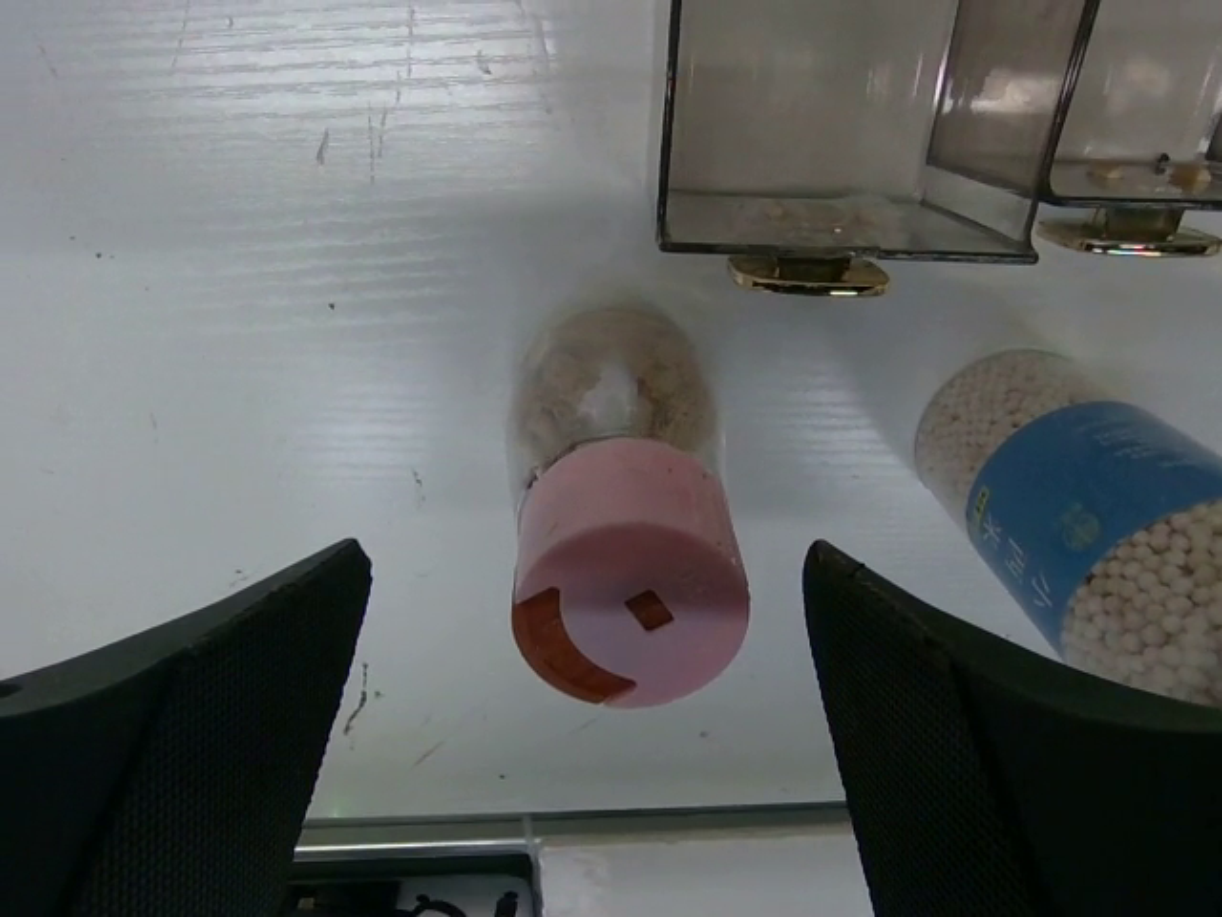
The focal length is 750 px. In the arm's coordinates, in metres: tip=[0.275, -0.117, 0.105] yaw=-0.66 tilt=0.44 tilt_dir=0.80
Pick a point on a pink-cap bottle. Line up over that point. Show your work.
Pink-cap bottle: at (627, 574)
Spot straight below the gripper: (580, 549)
Gap right in the picture ~ 0.009 m
Gap up in the picture ~ 0.000 m
Picture right, in the arm's axes = (cos(yaw), sin(yaw)) = (cos(-0.66), sin(-0.66)) = (0.790, -0.613)
Picture up, in the arm's axes = (-sin(yaw), cos(yaw)) = (0.613, 0.790)
Move = gap right * picture right + gap up * picture up = 0.009 * (0.790, -0.613) + 0.000 * (0.613, 0.790) = (0.007, -0.006) m
New position = tip + move = (0.275, -0.117) + (0.007, -0.006) = (0.282, -0.123) m
Distance to move = sqrt(0.007**2 + (-0.006)**2) = 0.009 m
Already lined up (within 0.02 m)? 0.009 < 0.02, so yes
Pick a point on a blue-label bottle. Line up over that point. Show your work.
Blue-label bottle: at (1098, 535)
Spot straight below the gripper: (580, 549)
Gap right in the picture ~ 0.115 m
Gap up in the picture ~ -0.006 m
Picture right, in the arm's axes = (cos(yaw), sin(yaw)) = (cos(-0.66), sin(-0.66)) = (0.790, -0.613)
Picture up, in the arm's axes = (-sin(yaw), cos(yaw)) = (0.613, 0.790)
Move = gap right * picture right + gap up * picture up = 0.115 * (0.790, -0.613) + (-0.006) * (0.613, 0.790) = (0.087, -0.075) m
New position = tip + move = (0.275, -0.117) + (0.087, -0.075) = (0.362, -0.192) m
Distance to move = sqrt(0.087**2 + (-0.075)**2) = 0.115 m
Already lined up (within 0.02 m)? 0.115 >= 0.02, so no
